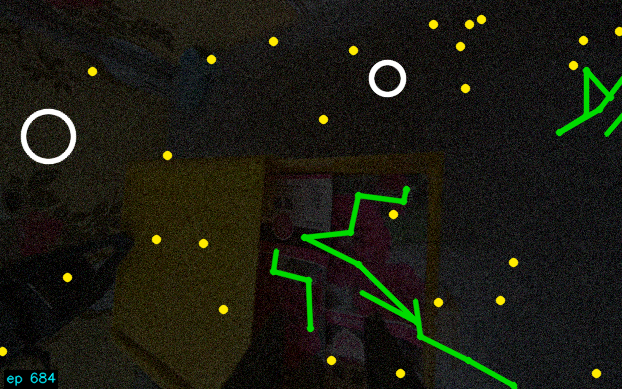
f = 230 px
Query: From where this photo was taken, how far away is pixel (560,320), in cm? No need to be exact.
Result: 23 cm
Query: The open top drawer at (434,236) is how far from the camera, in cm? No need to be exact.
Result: 16 cm
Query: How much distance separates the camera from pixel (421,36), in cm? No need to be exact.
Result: 32 cm
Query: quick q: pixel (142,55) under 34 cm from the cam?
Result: no
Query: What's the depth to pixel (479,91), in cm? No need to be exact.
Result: 28 cm
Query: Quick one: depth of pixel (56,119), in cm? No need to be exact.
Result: 53 cm
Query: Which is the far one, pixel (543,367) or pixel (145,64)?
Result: pixel (145,64)
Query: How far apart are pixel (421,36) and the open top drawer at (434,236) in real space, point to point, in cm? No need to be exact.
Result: 30 cm
